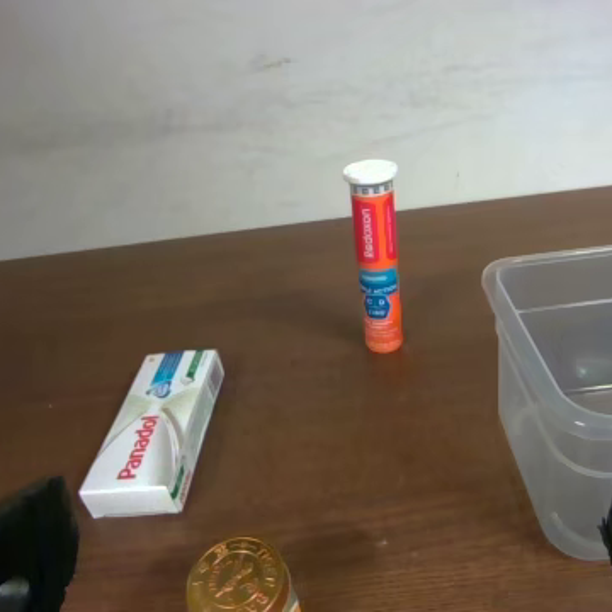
keeping the gripper still, which horizontal direction in the frame should the box seen at (138, 476) go to line up with it?
Answer: right
If the gripper moves 0.08 meters forward, will its fingertips overshoot the box seen at (138, 476)? (yes/no)
Answer: no
In the photo, does the white cap seen at (373, 170) lie right or left of the box seen at (138, 476)?
Answer: right
Moving forward 0.15 meters, would the gripper's fingertips stop short of the white cap seen at (373, 170)? (yes/no)
Answer: yes
